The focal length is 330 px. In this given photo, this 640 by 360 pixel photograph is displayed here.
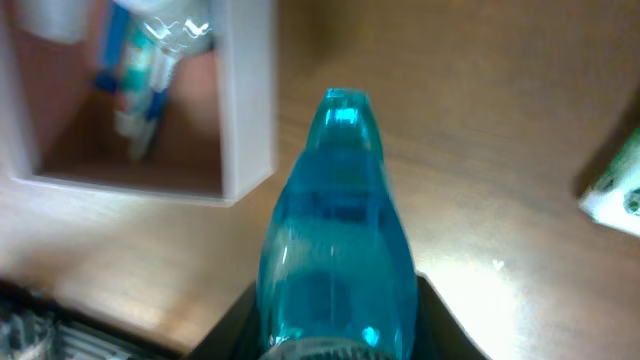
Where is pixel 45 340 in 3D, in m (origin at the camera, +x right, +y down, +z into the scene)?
(-0.369, 0.220, 0.437)

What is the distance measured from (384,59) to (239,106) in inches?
4.90

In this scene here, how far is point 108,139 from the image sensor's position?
343mm

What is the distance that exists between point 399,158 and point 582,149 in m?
0.141

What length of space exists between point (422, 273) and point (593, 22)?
0.240m

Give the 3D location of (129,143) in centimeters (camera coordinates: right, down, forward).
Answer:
(-19.5, -3.7, 33.6)

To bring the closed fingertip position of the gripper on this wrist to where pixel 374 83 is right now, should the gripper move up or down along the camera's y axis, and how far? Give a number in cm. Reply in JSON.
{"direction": "up", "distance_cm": 11.5}

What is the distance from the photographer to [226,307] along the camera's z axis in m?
0.383

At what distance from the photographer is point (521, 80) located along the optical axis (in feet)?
0.817

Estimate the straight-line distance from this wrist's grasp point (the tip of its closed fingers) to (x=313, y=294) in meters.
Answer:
0.031

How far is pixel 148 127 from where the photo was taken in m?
0.322

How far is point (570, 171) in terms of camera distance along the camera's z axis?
26.0 cm

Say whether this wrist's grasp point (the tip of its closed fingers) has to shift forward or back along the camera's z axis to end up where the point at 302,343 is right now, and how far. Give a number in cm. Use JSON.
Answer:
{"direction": "back", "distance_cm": 3.2}

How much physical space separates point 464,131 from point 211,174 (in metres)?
0.237

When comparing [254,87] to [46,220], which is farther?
[46,220]

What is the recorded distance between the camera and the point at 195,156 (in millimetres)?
330

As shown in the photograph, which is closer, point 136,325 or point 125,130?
point 125,130

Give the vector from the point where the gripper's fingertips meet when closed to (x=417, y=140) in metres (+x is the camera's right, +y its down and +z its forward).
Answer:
(0.087, -0.068, 0.184)

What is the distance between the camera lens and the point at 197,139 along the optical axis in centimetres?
32.5

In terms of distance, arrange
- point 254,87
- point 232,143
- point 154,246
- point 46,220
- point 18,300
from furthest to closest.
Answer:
point 18,300, point 46,220, point 154,246, point 254,87, point 232,143

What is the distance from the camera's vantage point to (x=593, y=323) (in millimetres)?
293

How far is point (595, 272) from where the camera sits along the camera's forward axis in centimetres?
27.9

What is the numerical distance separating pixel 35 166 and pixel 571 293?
48.1 cm

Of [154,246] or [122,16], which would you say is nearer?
[122,16]

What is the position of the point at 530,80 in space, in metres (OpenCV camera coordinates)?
(0.164, -0.076, 0.248)

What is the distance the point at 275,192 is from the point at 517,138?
218 millimetres

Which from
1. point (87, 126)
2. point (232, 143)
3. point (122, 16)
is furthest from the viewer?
point (87, 126)
